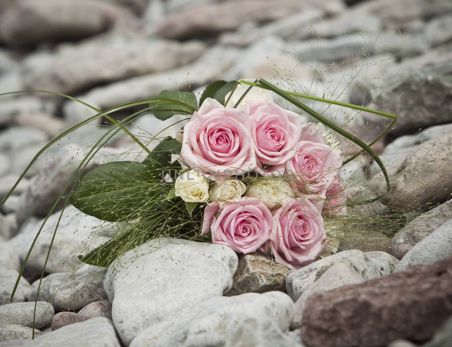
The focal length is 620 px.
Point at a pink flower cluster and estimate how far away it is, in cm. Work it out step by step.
Position in the image: (267, 153)
Edges: (209, 98), (319, 253)
Span in pixels = sqrt((319 - 209)^2 + (253 - 98)^2) = 190 px
True span: about 19.9 cm
Distance from the camera = focal length * true span / span in pixels = 620 * 19.9 / 190 = 64.9 cm
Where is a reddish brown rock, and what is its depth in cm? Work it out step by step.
Position in the image: (66, 319)
Edges: (51, 323), (88, 317)
Span in pixels = sqrt((88 - 51)^2 + (323 - 317)^2) = 37 px
True span: about 4.0 cm
Distance from the camera = focal length * true span / span in pixels = 620 * 4.0 / 37 = 67.0 cm
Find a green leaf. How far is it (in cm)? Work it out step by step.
Position in the image: (116, 191)
Edges: (69, 200), (158, 183)
Span in pixels = sqrt((158 - 69)^2 + (200 - 183)^2) = 91 px
True span: about 10.0 cm
Distance from the camera = focal length * true span / span in pixels = 620 * 10.0 / 91 = 68.1 cm
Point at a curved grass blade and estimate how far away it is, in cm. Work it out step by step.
Position in the image: (76, 171)
Edges: (11, 300), (134, 101)
Span in pixels = sqrt((134 - 11)^2 + (300 - 101)^2) = 234 px
True span: about 22.4 cm
Distance from the camera = focal length * true span / span in pixels = 620 * 22.4 / 234 = 59.4 cm
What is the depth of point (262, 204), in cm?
65.2
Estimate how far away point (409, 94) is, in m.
0.95
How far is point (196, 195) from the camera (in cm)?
64.3
